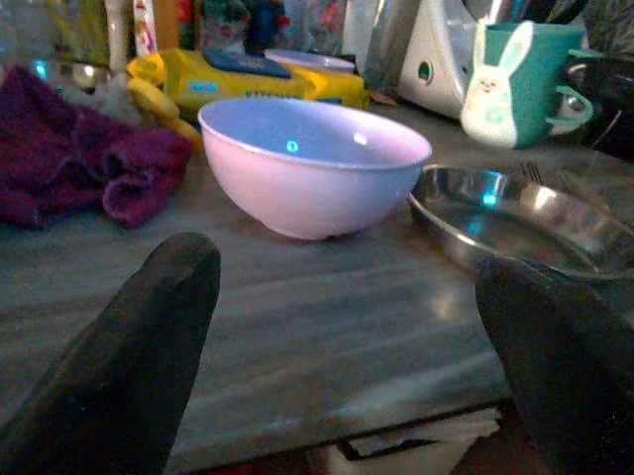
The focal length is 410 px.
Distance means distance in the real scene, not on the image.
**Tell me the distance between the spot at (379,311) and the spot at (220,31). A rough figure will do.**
0.49 metres.

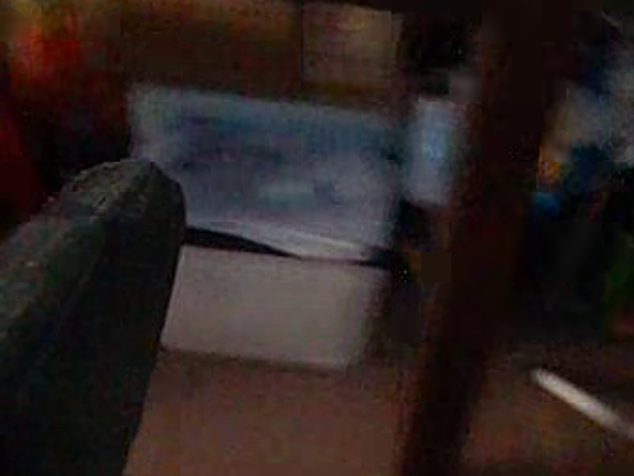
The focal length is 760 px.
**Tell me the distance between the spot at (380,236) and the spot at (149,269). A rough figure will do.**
0.80 metres.

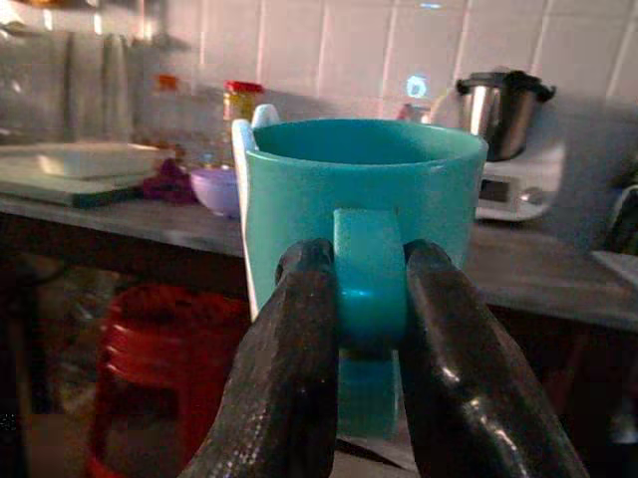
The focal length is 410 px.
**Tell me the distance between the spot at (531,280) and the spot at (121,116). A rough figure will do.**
1.16 metres.

